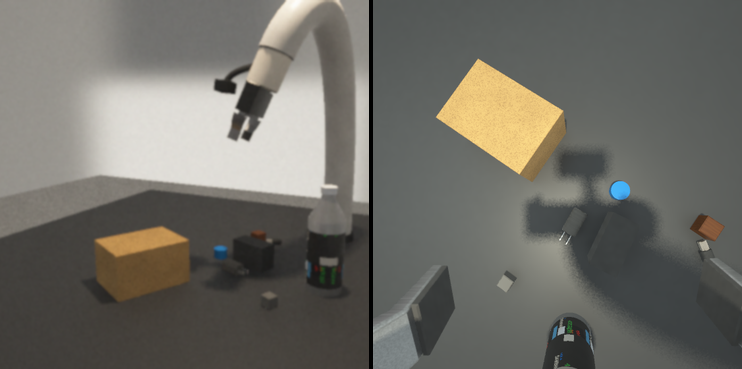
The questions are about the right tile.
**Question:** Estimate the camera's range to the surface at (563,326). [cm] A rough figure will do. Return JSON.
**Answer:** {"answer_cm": 32}

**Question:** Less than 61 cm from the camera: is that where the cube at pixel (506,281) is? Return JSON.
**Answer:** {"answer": true}

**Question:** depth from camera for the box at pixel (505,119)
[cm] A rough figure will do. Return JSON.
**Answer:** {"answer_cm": 31}

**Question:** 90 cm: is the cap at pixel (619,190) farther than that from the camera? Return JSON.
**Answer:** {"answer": false}

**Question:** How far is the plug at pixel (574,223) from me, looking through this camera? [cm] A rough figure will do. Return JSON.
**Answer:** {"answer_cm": 35}

